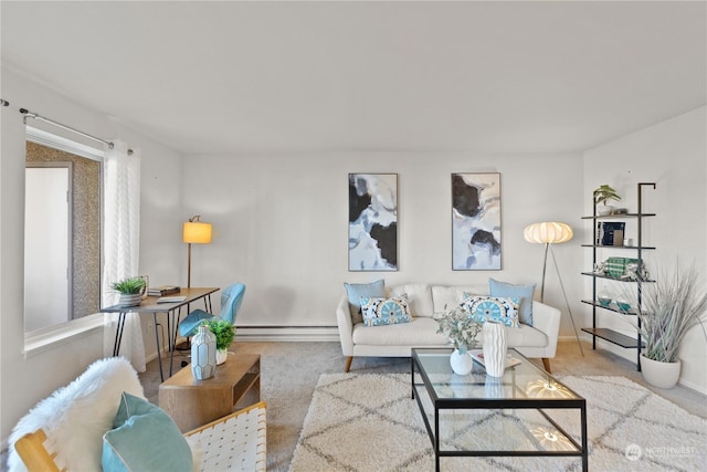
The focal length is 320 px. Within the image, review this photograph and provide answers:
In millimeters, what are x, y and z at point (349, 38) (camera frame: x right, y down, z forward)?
(-22, -1100, 1768)

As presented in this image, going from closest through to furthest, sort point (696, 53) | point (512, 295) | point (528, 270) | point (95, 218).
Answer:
1. point (696, 53)
2. point (95, 218)
3. point (512, 295)
4. point (528, 270)

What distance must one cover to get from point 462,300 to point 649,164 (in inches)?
91.8

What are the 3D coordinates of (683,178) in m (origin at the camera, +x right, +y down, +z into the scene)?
(3.03, -0.53, 2.92)

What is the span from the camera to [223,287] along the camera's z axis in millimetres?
4219

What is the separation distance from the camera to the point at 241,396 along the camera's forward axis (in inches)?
83.9

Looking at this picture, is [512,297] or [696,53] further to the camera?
[512,297]

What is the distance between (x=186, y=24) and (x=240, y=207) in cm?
277

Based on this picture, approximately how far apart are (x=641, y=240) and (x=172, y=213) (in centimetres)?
526

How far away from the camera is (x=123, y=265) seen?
2.99m

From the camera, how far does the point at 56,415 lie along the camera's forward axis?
1.01 meters

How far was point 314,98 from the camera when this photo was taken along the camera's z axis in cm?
255

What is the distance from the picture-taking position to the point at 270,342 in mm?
4109

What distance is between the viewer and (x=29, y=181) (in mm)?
2342

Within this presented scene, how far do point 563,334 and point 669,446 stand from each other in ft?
7.08

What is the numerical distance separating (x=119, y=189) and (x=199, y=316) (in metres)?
1.45

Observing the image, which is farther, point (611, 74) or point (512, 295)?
point (512, 295)

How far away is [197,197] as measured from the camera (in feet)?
13.9

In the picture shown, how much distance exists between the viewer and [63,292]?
2.66m

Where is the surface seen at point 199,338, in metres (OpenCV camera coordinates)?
(-0.93, 0.62, 1.92)

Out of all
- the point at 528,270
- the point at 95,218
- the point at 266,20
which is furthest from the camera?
the point at 528,270

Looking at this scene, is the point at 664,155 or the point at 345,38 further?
the point at 664,155

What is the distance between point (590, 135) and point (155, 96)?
4261 millimetres
